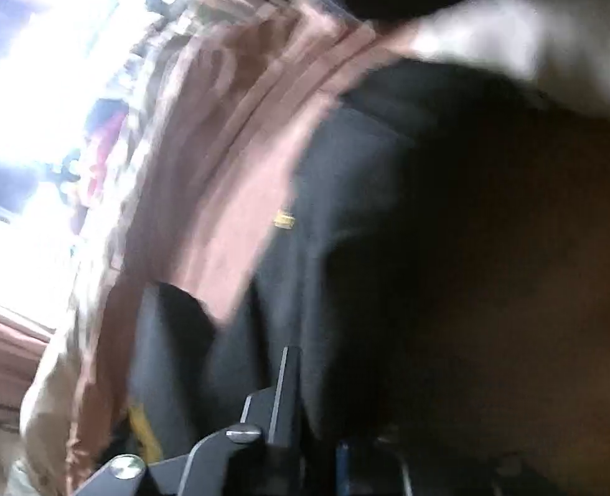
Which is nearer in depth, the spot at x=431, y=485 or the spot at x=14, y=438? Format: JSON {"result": "spot at x=431, y=485"}
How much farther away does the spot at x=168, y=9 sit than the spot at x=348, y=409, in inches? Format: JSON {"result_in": 51.3}
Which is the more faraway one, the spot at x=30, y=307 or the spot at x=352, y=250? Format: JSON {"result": "spot at x=30, y=307"}
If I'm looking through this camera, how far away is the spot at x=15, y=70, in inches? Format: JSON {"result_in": 53.5}
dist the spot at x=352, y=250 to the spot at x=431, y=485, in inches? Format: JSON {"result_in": 2.3}
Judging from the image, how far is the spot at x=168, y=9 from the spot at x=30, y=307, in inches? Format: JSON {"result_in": 54.6}
